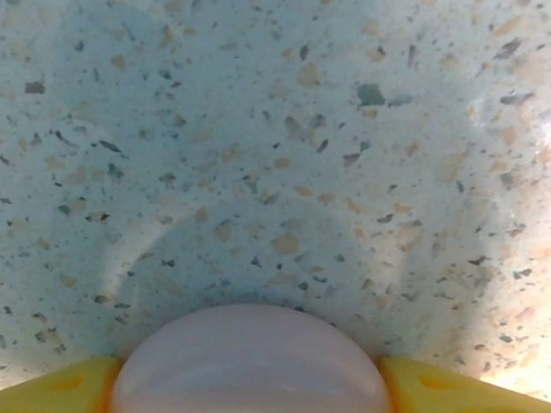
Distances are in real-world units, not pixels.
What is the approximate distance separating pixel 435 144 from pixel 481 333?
0.038 m

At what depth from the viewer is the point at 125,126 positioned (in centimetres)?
7.1

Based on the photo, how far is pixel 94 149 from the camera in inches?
2.85

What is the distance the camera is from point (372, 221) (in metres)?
0.079

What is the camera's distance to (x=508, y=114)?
73 millimetres

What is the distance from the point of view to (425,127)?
2.87 inches

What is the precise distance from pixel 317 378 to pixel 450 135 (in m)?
0.042

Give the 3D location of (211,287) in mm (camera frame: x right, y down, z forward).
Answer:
(-11, 14, 84)

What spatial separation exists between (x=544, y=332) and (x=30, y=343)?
9.5 cm

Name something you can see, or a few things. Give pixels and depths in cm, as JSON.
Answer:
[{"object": "beige case", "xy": [253, 409], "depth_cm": 7.4}]

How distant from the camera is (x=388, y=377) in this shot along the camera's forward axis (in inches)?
3.33

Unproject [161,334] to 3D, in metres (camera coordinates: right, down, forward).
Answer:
(-0.019, 0.021, 0.079)

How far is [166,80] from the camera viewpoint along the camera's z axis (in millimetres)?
69

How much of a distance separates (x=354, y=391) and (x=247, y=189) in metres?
0.036

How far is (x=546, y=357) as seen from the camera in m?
0.093
